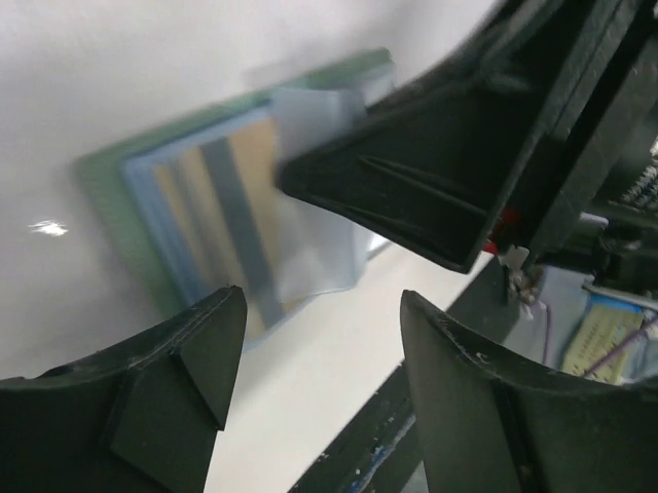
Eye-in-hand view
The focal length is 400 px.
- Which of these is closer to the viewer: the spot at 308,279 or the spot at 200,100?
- The spot at 200,100, it seems.
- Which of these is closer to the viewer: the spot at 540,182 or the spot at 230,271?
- The spot at 540,182, it seems.
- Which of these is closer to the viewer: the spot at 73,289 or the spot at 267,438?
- The spot at 73,289, it seems.
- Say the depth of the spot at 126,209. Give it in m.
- It's roughly 0.138 m from the lens.
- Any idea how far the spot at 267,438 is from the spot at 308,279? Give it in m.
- Looks like 0.091 m.
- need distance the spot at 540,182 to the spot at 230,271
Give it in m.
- I'd say 0.123 m.
